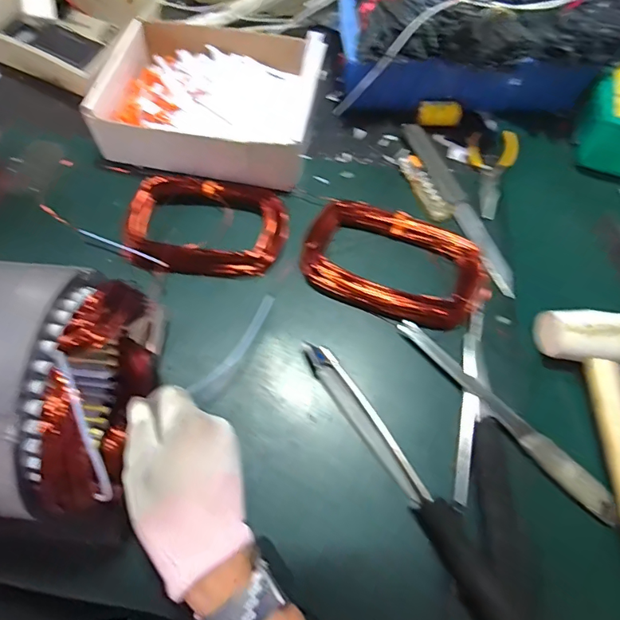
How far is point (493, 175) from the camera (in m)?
0.52
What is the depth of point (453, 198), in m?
0.51
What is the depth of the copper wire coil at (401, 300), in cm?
46.7
